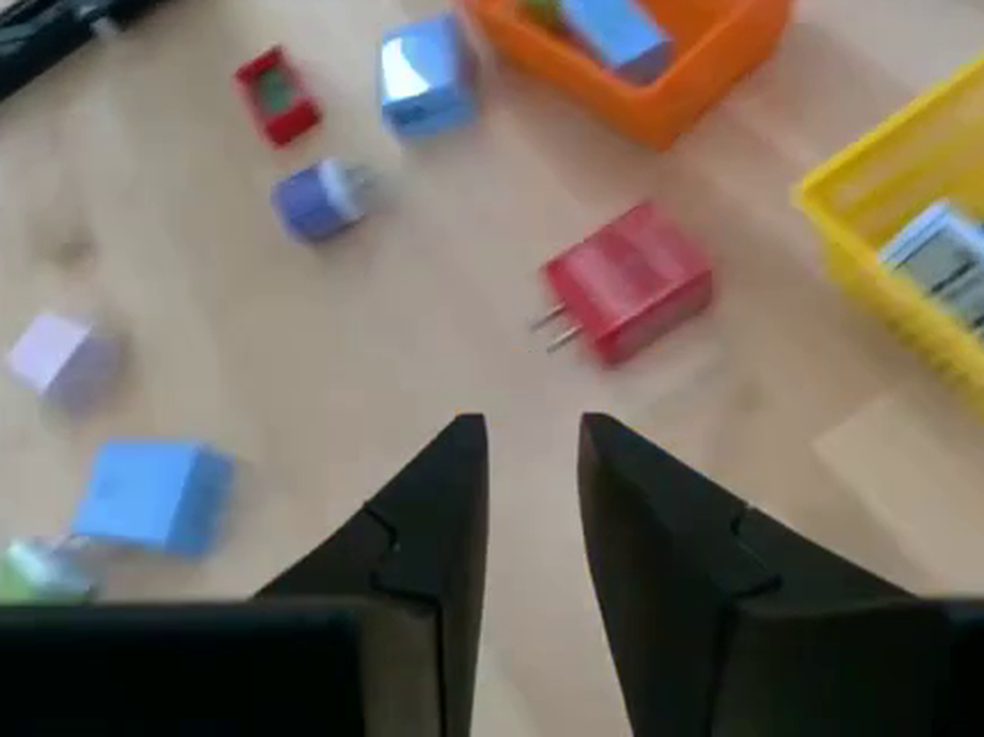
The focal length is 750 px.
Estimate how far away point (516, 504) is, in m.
0.296
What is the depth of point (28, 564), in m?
0.319
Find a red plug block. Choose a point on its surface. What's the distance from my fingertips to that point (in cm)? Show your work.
Where the fingertips would meet: at (542, 447), depth ≈ 10.9 cm
Red plug block: at (628, 280), depth ≈ 29.6 cm
Forward = object depth - fingertip depth = 29.6 - 10.9 = 18.7 cm
Right of the fingertips ≈ 5.2 cm
Down from the fingertips ≈ -3.5 cm
Distance = √(forward² + right² + down²) = √(18.7² + 5.2² + (-3.5)²) = 19.7 cm
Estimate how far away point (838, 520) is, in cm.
25.7
